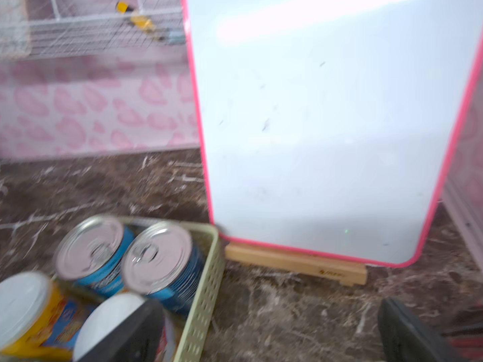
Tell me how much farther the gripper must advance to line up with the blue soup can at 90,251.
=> roughly 15.5 cm
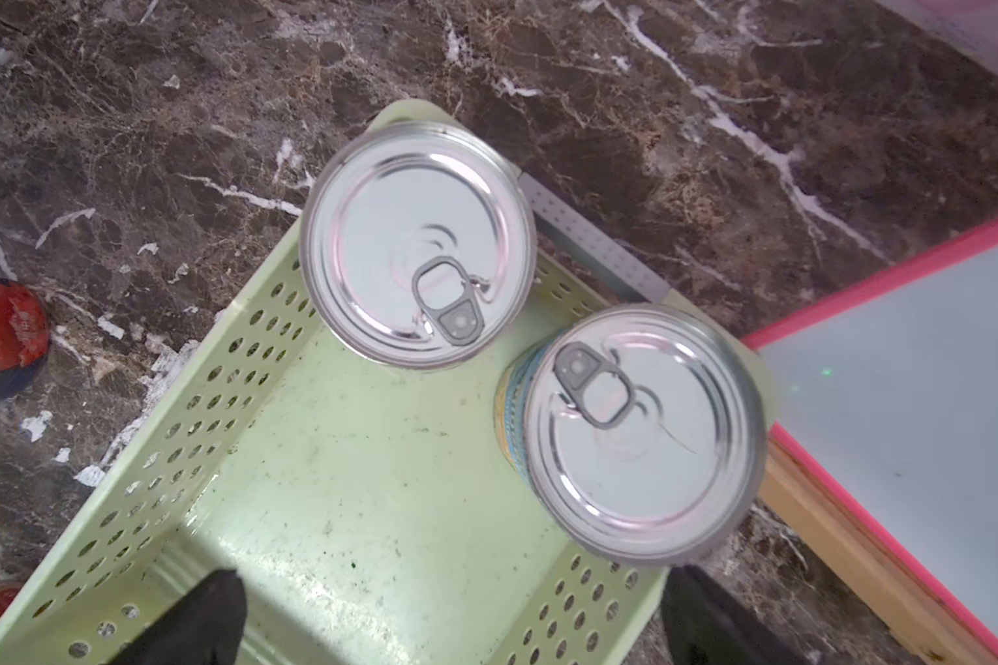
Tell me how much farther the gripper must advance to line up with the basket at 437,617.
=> roughly 10.1 cm
